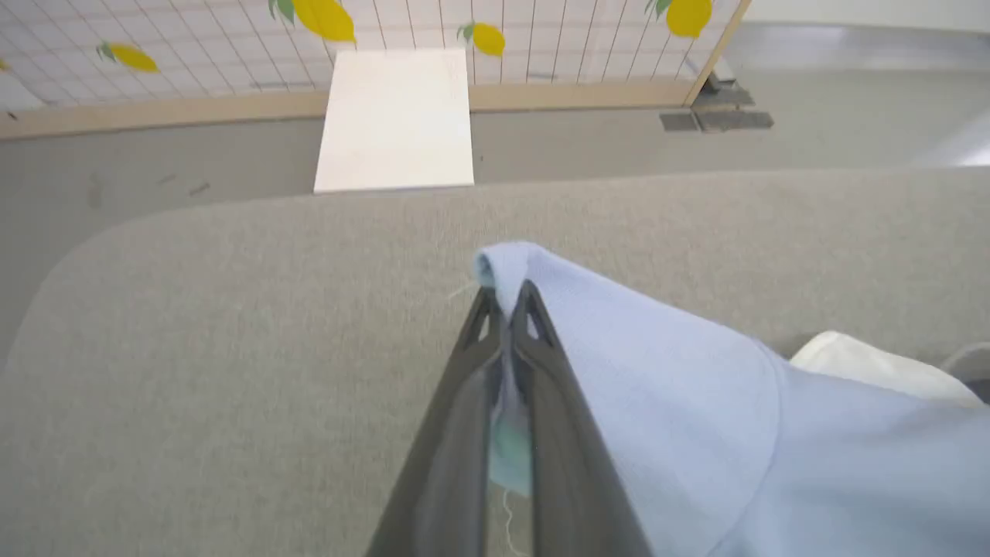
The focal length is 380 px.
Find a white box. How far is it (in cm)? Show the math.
Pixel: (396, 117)
Edges: (324, 122), (470, 115)
Apparent size = sqrt((470 - 324)^2 + (122 - 115)^2) = 146 px
Physical size: about 22.5 cm
Distance = focal length * physical size / apparent size = 380 * 22.5 / 146 = 58.6 cm
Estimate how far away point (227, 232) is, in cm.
25.3
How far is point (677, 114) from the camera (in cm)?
79.7
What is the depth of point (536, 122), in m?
0.780
